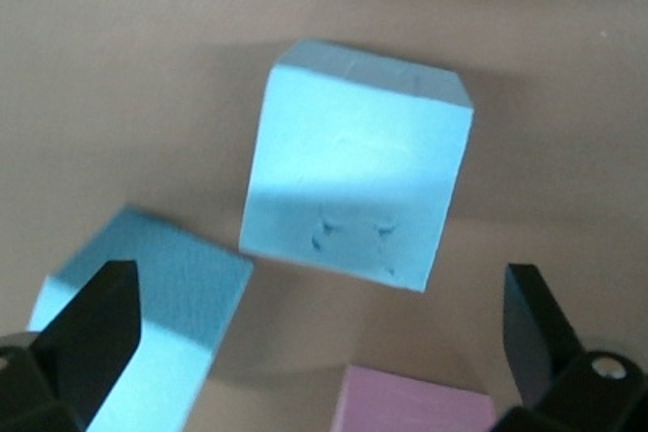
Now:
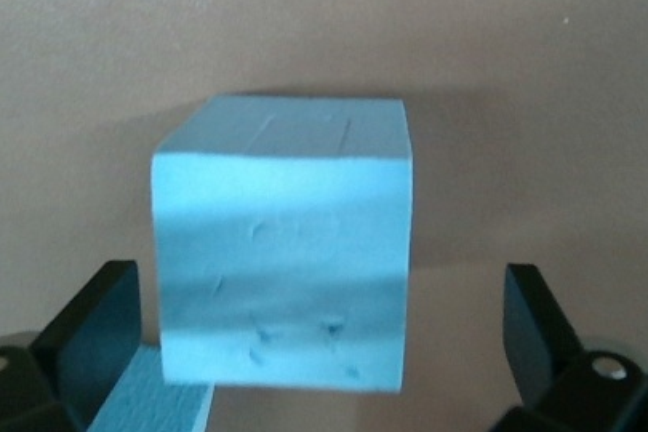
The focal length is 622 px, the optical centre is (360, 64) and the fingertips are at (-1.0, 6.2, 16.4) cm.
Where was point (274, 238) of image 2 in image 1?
[353, 150]
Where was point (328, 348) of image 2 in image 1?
[375, 246]
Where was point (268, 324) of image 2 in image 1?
[332, 217]
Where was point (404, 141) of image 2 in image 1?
[464, 98]
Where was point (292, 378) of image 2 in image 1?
[341, 265]
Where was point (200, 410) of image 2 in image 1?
[235, 295]
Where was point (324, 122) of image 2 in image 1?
[396, 73]
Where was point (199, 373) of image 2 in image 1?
[268, 247]
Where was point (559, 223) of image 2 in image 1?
[563, 201]
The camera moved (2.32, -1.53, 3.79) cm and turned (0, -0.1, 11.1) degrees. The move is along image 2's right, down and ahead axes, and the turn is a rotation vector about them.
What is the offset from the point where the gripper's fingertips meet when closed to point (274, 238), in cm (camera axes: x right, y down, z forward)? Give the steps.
Match in image 1: (353, 150)
Lens distortion: small
With the camera's turn undone = (353, 150) rotated by (0, 0.1, -11.1) degrees = (371, 150)
Disparity in x = 371 − 274 = 97 px
Pixels from centre = 371 − 360 = 11 px
Depth = (focal length × move right − pixels from centre × move ahead) / disparity = (622 × 2.32 − 11 × 3.79) / 97 = (1443.04 − 41.69) / 97 = 1401.35 / 97 = 14.4 cm
Right of the camera = (x − centre x) × depth / focal length = (274 − 360) × 14.4 / 622 = -2.0 cm
Down from the camera = (y − centre y) × depth / focal length = (238 − 64) × 14.4 / 622 = 4.0 cm
Offset = (right, down, depth) − fingertips = (-2.0, 4.0, 14.4) − (-1.0, 6.2, 16.4) = (-1.0, -2.2, -2.0) cm
If I closed now, would that point be between the fingertips? no
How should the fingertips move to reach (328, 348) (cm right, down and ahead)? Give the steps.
Match in image 1: (375, 246)
Lens distortion: small
With the camera's turn undone = (375, 246) rotated by (0, 0.1, -11.1) degrees = (411, 240)
Disparity in y = 240 − 348 = -108 px
Pixels from centre = 240 − 64 = 176 px
Depth = (focal length × move down − pixels from centre × move ahead) / disparity = (622 × (-1.53) − 176 × 3.79) / (-108) = (-951.66 − 667.04) / (-108) = -1618.7 / (-108) = 15.0 cm
Right of the camera = (x − centre x) × depth / focal length = (328 − 360) × 15.0 / 622 = -0.8 cm
Down from the camera = (y − centre y) × depth / focal length = (348 − 64) × 15.0 / 622 = 6.8 cm
Offset = (right, down, depth) − fingertips = (-0.8, 6.8, 15.0) − (-1.0, 6.2, 16.4) = (0.2, 0.6, -1.4) cm
If I closed now, would that point be between the fingertips? yes
